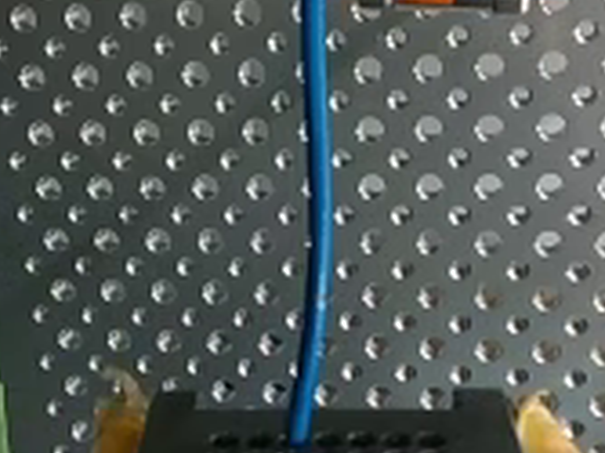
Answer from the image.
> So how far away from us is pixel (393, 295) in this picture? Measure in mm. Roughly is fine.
Around 388 mm.
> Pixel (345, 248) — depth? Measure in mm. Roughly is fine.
Roughly 385 mm.
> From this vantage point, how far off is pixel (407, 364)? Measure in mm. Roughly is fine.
Its depth is about 395 mm.
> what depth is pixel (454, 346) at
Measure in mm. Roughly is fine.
The depth is 389 mm.
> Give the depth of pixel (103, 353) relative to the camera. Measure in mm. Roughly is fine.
Pixel (103, 353) sits about 418 mm away.
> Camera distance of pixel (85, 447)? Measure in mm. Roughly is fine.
I'd estimate 432 mm.
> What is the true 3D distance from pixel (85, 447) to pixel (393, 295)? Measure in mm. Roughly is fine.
Around 143 mm.
